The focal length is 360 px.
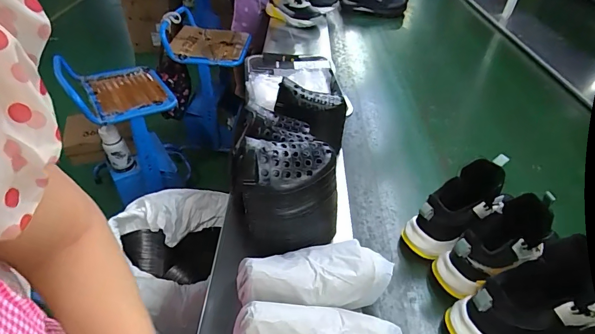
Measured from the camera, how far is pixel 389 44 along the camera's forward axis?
4.585 ft

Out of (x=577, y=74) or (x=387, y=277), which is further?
(x=577, y=74)

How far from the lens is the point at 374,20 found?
1495mm

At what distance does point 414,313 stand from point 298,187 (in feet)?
0.909

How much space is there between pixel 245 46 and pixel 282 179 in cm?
112.5

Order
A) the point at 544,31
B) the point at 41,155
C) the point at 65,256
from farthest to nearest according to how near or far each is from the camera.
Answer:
1. the point at 544,31
2. the point at 65,256
3. the point at 41,155

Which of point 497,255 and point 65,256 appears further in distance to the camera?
point 497,255

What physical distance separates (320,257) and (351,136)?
1.436 ft

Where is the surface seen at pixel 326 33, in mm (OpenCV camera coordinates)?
(112, -515, 1378)

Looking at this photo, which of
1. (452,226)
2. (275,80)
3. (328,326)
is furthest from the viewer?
(275,80)

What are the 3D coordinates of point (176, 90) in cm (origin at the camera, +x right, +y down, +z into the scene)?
(-53.3, -33.8, 158.1)

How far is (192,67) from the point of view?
5.211ft

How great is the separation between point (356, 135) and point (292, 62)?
11.83 inches

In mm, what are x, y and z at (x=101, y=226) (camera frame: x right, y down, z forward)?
(-171, 52, 311)

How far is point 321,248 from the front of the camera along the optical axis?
0.559m

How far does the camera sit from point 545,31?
1.488 m

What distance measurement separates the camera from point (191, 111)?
164.7 cm

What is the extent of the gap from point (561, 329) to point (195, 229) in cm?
85.1

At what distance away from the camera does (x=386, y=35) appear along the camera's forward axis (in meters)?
1.434

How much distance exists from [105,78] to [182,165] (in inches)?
19.29

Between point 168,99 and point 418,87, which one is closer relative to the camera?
point 418,87

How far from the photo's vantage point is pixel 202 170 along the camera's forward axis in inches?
66.27

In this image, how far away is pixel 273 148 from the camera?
521mm
